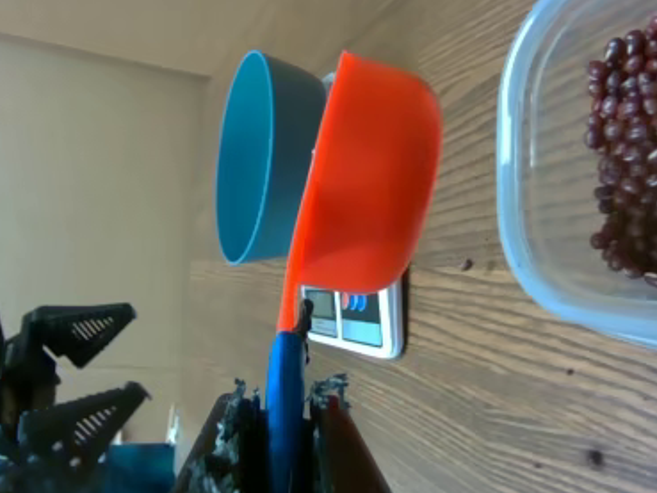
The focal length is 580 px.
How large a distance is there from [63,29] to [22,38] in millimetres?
119

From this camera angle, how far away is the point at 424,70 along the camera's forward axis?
40.7cm

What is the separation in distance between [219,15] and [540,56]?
78.8cm

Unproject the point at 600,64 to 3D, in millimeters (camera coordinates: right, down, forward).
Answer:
(97, -65, 207)

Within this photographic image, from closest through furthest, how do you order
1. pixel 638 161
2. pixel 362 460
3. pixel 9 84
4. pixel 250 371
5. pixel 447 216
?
pixel 362 460 < pixel 638 161 < pixel 447 216 < pixel 250 371 < pixel 9 84

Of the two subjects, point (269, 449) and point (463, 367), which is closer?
point (269, 449)

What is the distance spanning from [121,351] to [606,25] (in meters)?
1.117

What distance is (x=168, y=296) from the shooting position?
3.899ft

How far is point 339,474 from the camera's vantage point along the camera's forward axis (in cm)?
6.7

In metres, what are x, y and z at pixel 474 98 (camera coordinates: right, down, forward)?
(0.088, -0.090, 0.352)

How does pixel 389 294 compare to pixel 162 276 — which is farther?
pixel 162 276

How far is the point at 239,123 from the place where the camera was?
0.512 m

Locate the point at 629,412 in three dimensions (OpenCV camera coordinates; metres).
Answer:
(0.122, 0.067, 0.244)

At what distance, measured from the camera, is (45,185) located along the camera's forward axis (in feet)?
3.541

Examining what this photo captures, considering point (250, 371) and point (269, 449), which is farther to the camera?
point (250, 371)

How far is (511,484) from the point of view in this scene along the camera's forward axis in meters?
0.301

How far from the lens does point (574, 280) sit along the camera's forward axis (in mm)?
193

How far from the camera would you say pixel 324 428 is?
0.080m

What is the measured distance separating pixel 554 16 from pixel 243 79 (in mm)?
327

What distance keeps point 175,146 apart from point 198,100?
111mm

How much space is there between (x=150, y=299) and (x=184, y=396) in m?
0.205

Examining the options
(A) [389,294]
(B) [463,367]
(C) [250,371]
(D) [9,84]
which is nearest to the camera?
(B) [463,367]

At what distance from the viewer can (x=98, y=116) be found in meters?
1.115
